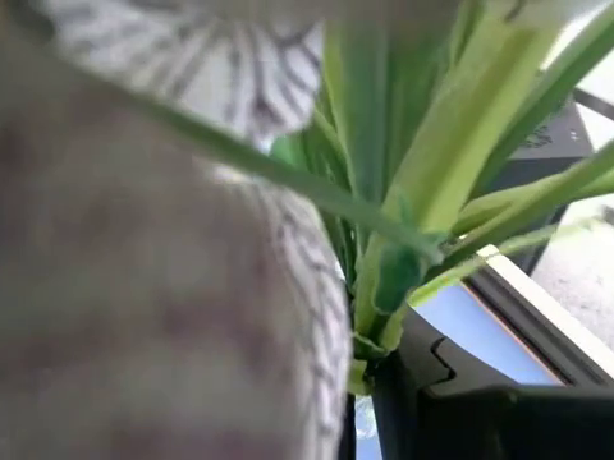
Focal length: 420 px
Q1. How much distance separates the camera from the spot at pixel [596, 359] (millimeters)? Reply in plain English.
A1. From the viewpoint of this photo, the spot at pixel [596, 359] is 278 mm away.

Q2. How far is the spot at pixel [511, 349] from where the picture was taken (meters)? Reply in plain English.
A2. In this image, the depth of the spot at pixel [511, 349] is roughly 0.304 m.

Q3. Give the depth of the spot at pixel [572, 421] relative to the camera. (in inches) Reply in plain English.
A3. The range from the camera to the spot at pixel [572, 421] is 1.3 in.

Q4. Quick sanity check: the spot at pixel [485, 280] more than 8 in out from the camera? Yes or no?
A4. yes

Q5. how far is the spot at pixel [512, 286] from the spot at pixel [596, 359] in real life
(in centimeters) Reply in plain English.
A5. distance from the spot at pixel [596, 359] to the spot at pixel [512, 286] is roughly 7.3 cm

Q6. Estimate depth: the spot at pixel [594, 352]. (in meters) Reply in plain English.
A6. The spot at pixel [594, 352] appears at a camera distance of 0.281 m.

